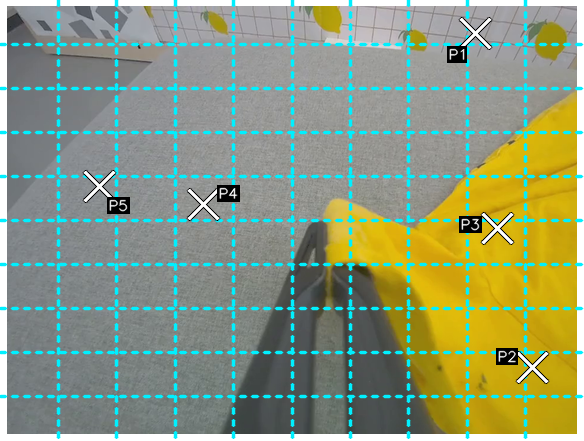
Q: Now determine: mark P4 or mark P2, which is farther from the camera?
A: That would be mark P4.
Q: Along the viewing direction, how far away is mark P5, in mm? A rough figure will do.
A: Mark P5 sits about 251 millimetres away.
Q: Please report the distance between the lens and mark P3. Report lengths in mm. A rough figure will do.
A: 171 millimetres.
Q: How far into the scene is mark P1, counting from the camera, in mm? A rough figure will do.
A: 677 millimetres.
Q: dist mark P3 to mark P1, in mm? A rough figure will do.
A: Around 780 millimetres, point to point.
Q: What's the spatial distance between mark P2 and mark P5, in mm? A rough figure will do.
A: My estimate is 322 millimetres.
